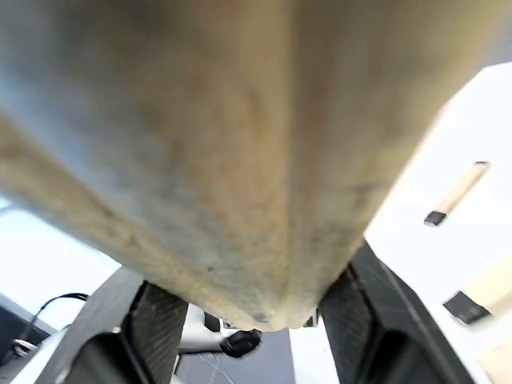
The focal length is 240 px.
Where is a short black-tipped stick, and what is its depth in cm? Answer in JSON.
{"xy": [457, 194], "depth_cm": 39.4}
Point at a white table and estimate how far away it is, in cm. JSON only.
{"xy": [408, 257], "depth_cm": 39.0}
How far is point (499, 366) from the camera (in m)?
0.202
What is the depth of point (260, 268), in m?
0.060
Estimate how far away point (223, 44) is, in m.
0.031
